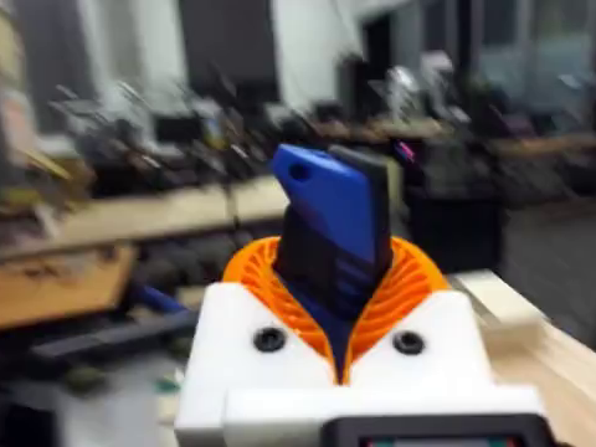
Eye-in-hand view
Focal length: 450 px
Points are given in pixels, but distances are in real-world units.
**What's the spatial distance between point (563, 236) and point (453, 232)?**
2.2 m

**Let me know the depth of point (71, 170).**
2.6 m

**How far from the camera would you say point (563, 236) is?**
3.5 m

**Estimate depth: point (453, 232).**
1.9 m

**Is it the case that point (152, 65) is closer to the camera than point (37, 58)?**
No

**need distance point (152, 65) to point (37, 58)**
1.1 m

